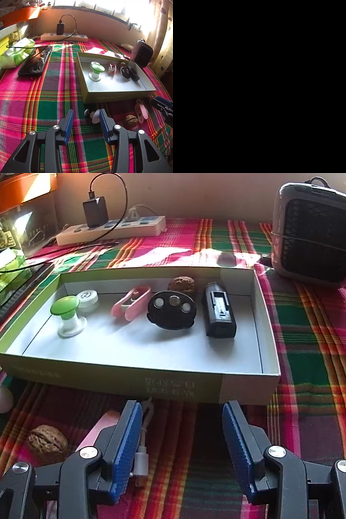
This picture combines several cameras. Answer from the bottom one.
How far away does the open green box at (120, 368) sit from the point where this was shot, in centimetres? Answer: 15.1 cm
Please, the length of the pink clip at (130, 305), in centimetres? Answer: 4.8 cm
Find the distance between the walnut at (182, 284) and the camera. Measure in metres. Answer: 0.238 m
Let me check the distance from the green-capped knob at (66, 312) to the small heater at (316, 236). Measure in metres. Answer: 0.294 m
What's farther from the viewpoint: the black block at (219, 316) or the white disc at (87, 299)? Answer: the white disc
